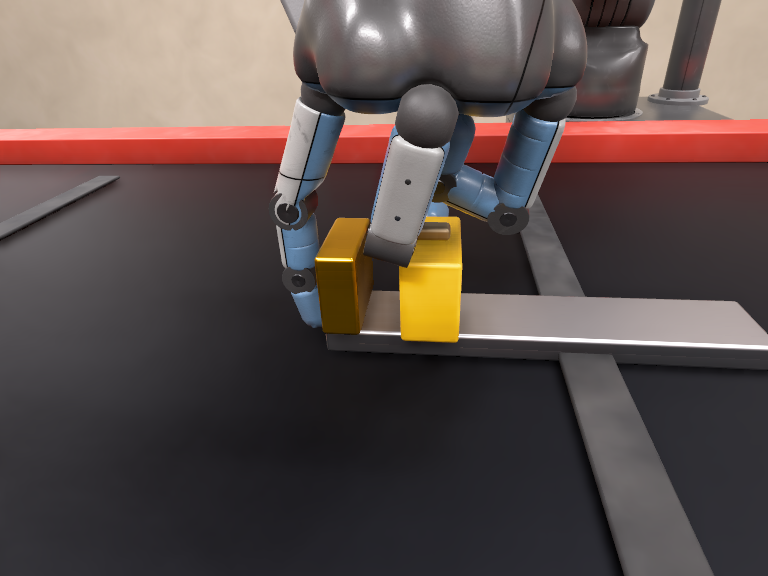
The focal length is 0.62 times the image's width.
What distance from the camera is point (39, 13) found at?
12.603ft

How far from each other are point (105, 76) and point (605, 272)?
4790 millimetres

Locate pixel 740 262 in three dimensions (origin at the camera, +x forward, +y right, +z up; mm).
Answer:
(300, 221, 16)

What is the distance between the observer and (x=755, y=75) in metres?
3.468

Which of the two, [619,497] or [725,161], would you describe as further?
[725,161]

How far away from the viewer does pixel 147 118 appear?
416.0 centimetres

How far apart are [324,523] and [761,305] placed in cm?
25.1

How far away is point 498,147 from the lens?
0.498 metres

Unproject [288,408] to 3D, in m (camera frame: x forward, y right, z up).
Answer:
(0.204, -0.040, -0.051)

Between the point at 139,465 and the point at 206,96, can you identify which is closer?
the point at 139,465

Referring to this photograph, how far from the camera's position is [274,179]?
48.8 centimetres

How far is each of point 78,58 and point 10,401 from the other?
4.837 meters

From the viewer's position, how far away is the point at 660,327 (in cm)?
22.2

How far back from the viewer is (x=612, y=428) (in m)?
0.180

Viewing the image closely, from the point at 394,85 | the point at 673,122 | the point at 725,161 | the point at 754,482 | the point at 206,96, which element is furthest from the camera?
the point at 206,96

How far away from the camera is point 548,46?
5.49 inches

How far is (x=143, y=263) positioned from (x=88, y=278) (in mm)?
34

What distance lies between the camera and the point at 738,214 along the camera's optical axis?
36.6 centimetres

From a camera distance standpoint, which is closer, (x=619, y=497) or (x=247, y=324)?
(x=619, y=497)

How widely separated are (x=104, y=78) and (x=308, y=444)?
483.0 cm

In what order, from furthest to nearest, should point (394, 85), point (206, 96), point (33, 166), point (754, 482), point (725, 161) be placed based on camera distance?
point (206, 96)
point (33, 166)
point (725, 161)
point (754, 482)
point (394, 85)

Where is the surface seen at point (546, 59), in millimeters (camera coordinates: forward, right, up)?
(140, 47, 66)

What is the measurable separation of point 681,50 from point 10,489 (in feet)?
3.126
